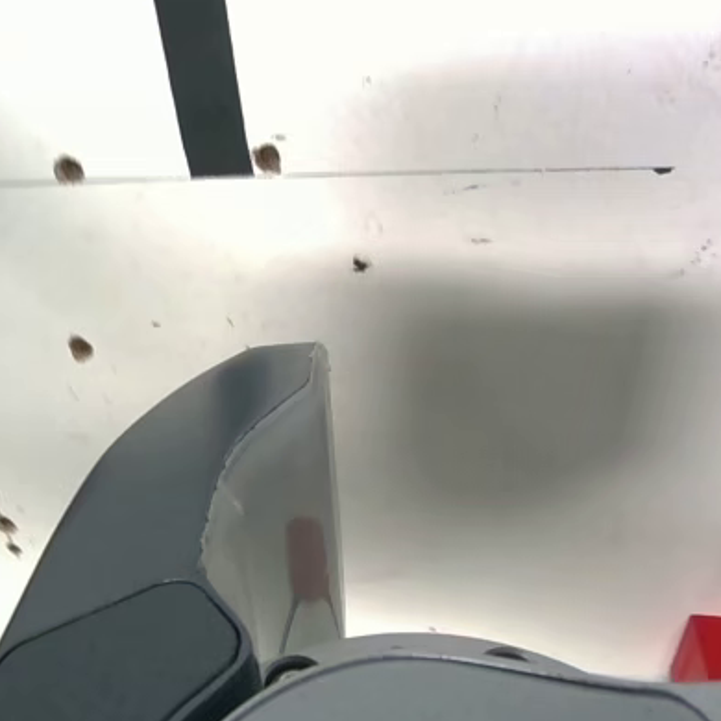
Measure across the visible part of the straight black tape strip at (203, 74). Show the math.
Physical size ≈ 1.9 cm
Endpoints: (170, 80), (235, 69)
Size in the image = √((235 - 170)² + (80 - 69)²) = 66 px
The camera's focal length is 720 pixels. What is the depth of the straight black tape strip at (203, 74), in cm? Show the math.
Depth = focal length × physical size / size in the image = 720 × 1.9 / 66 = 20.7 cm
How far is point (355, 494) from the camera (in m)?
0.286
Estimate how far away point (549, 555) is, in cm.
28.7
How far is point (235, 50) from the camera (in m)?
0.197
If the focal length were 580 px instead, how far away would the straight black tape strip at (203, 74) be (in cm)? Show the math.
Depth = focal length × physical size / size in the image = 580 × 1.9 / 66 = 16.7 cm
